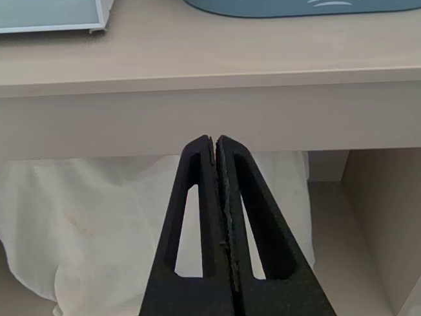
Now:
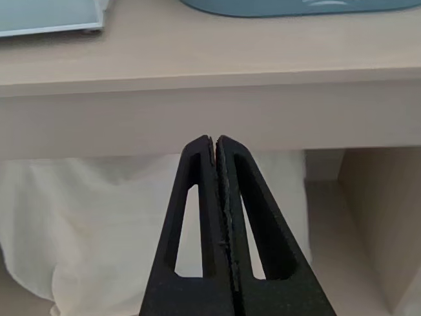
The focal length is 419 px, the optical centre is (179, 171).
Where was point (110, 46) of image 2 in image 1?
[114, 46]
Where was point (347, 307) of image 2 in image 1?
[351, 309]
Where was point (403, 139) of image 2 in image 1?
[408, 141]
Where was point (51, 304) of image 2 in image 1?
[54, 304]
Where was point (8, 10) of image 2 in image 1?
[11, 10]
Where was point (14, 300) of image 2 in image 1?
[17, 300]
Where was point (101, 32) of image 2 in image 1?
[104, 32]
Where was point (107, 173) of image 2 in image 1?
[110, 174]
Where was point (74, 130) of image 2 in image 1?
[78, 130]
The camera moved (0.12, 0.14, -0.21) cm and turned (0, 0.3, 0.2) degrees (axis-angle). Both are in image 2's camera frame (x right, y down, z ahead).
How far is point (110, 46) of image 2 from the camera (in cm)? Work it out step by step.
Match in image 1: (114, 46)
Lens distortion: small
Corrected for the turn = (114, 46) rotated by (0, -0.3, -0.2) degrees = (111, 46)
Parallax in x = 111 - 110 = 1 px, too small to triangulate
Depth by eye ≈ 44.8 cm
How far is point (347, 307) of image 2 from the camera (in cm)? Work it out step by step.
Match in image 1: (351, 309)
Lens distortion: small
Corrected for the turn = (351, 309) rotated by (0, -0.3, -0.2) degrees = (349, 308)
Parallax in x = 349 - 347 = 2 px, too small to triangulate
Depth by eye ≈ 75.0 cm
